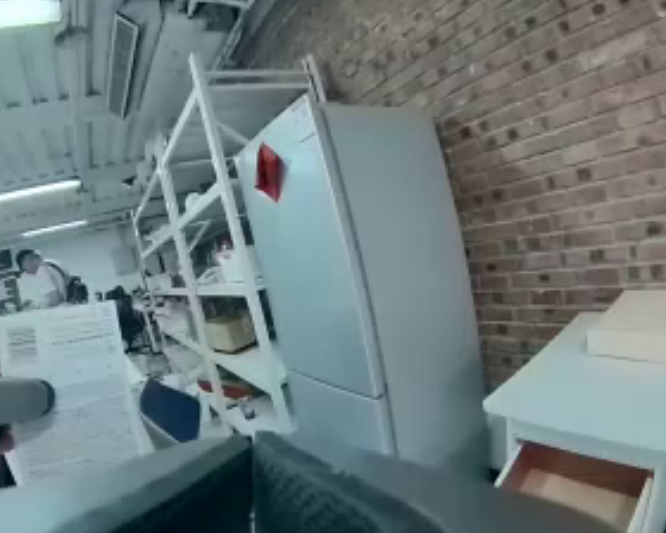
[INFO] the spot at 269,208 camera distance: 45.2 in
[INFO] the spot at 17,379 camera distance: 6.6 in
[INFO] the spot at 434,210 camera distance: 45.9 in
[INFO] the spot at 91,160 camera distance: 141.3 in
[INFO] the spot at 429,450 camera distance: 43.7 in
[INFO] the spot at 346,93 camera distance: 62.2 in
